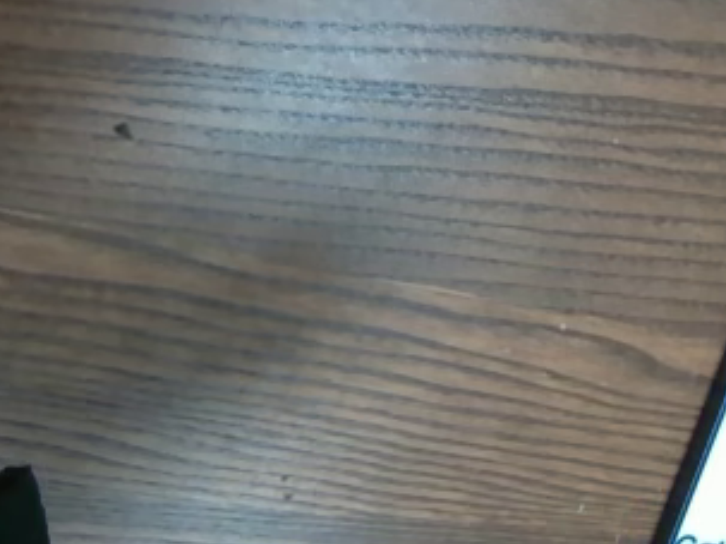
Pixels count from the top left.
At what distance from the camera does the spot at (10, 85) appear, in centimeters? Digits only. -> 18.4
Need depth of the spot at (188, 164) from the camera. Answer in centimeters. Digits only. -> 19.8
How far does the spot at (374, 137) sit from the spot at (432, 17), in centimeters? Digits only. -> 3.5
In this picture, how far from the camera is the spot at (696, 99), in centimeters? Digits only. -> 23.1
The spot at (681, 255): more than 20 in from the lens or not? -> Nope
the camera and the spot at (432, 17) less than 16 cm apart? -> Nope
